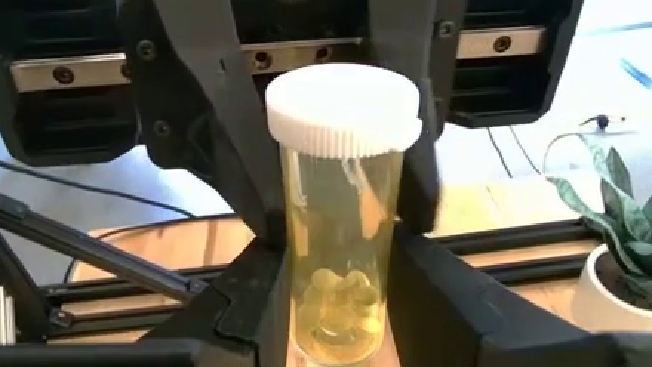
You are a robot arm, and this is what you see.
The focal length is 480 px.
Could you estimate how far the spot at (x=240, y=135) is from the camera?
Its depth is about 0.112 metres.
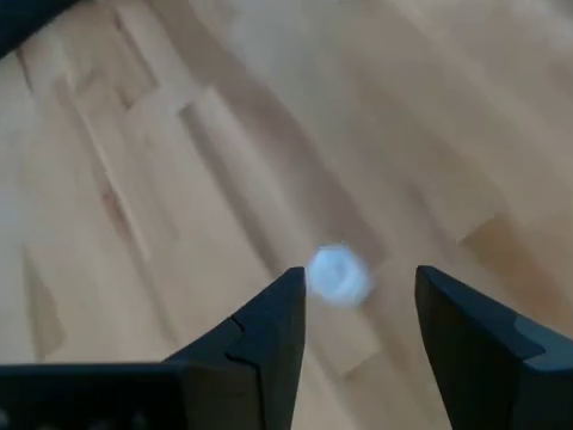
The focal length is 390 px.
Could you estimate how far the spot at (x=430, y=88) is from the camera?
Its depth is about 0.303 metres.
